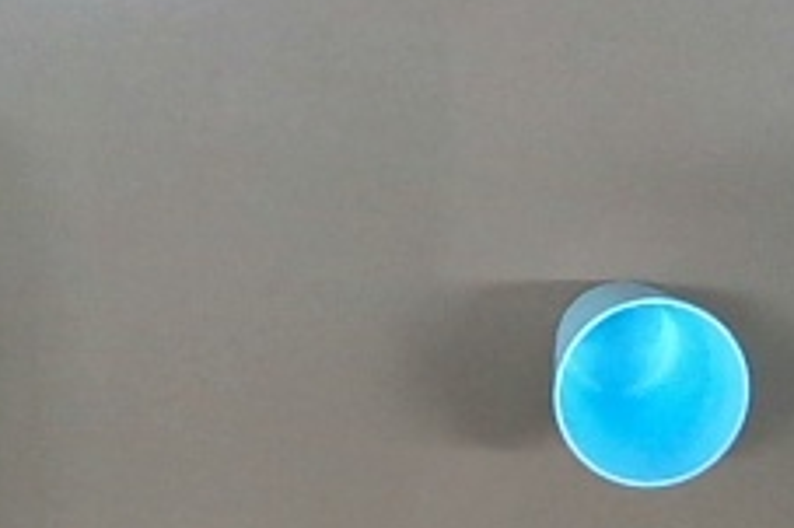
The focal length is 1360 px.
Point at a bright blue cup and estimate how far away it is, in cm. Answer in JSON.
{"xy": [652, 386], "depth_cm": 59.4}
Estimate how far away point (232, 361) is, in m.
0.621
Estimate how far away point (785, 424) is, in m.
0.623
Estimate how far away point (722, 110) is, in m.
0.599
